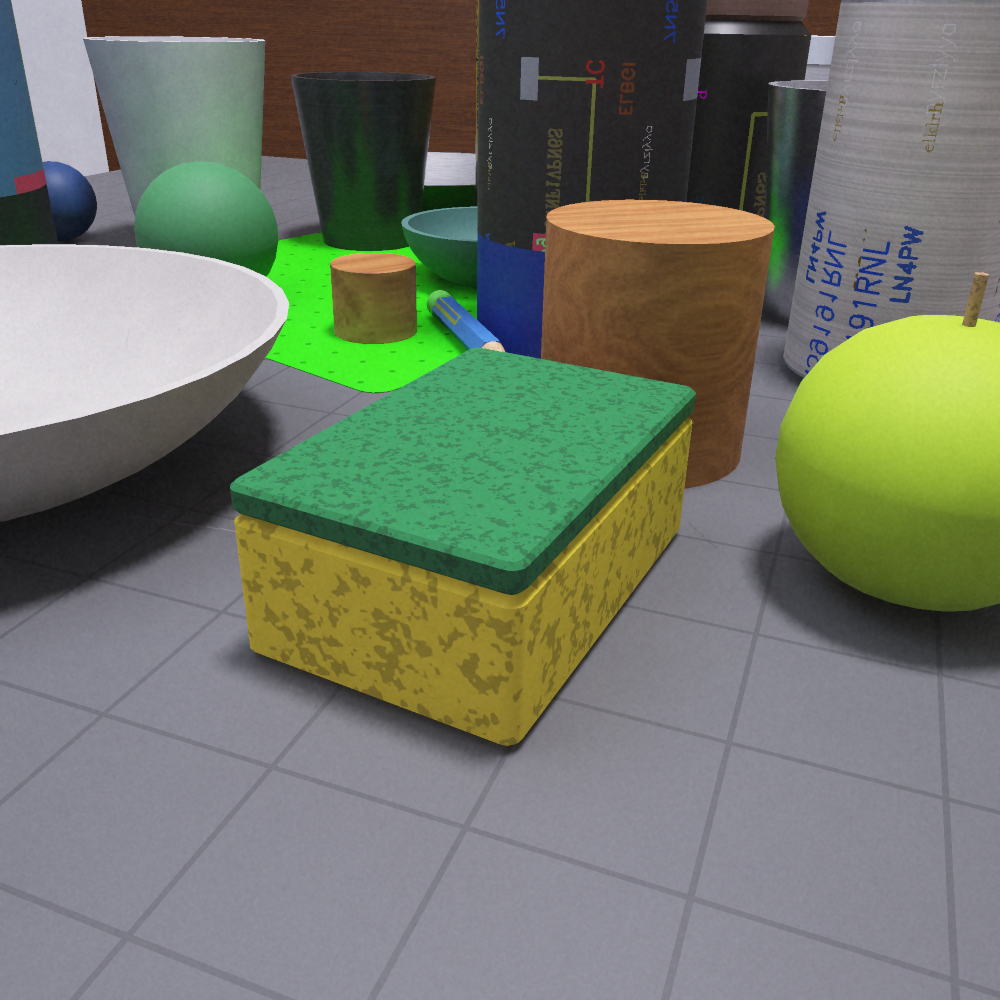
### Need to know if the cylinder at (663, 306) is further from the camera than the sponge at (464, 534).
1. Yes
2. No
1.

### Need to know if the cup at (180, 103) is further from the camera than point (547, 374).
1. Yes
2. No
1.

### Need to know if point (822, 32) is further from the camera than point (37, 237).
1. Yes
2. No
1.

### Need to know if point (367, 255) is further from the camera than point (939, 231).
1. Yes
2. No
1.

### Need to know if point (161, 372) is further from the camera than point (731, 80).
1. No
2. Yes
1.

